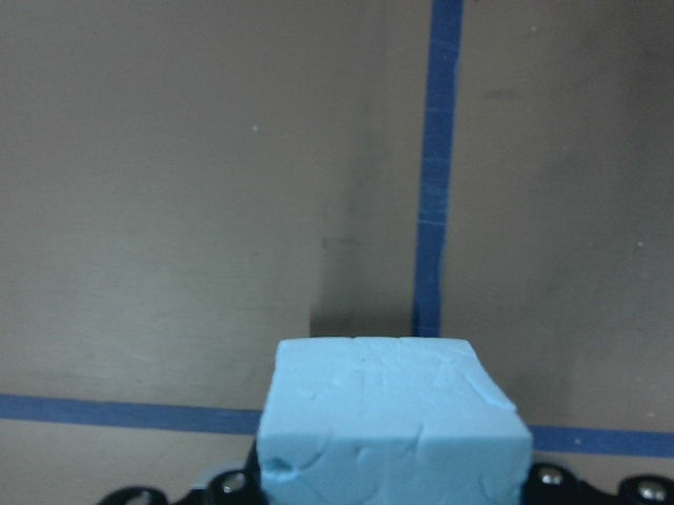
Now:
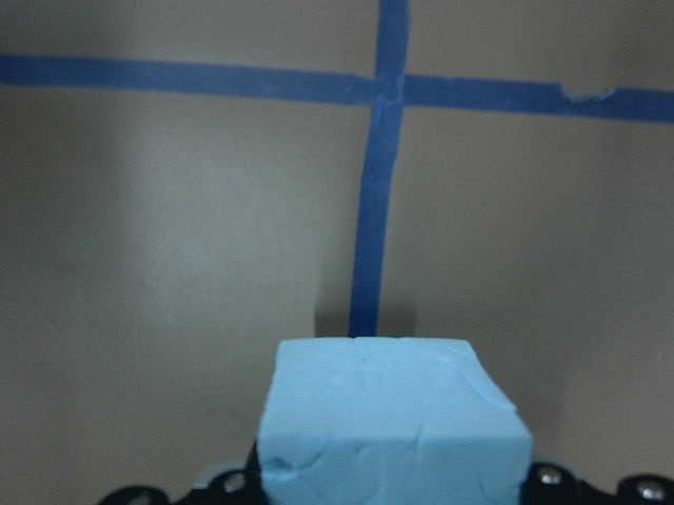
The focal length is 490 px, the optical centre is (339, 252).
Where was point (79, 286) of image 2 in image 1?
out of view
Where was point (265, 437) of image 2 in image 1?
moved
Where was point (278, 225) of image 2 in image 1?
out of view
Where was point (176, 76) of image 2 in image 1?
out of view
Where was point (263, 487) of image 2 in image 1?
on the gripper
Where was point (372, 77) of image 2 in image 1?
out of view
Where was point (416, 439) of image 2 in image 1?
moved
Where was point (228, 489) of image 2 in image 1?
on the gripper
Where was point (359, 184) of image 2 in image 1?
out of view
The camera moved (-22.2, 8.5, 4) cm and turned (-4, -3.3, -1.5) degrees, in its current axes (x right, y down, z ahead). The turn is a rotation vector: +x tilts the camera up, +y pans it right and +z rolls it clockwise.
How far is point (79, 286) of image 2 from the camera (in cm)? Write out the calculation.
Match in image 1: out of view, so can't triangulate
Estimated depth ≈ 18.1 cm
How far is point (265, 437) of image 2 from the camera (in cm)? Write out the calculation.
Match in image 1: it moved, so can't triangulate
Estimated depth ≈ 11.1 cm
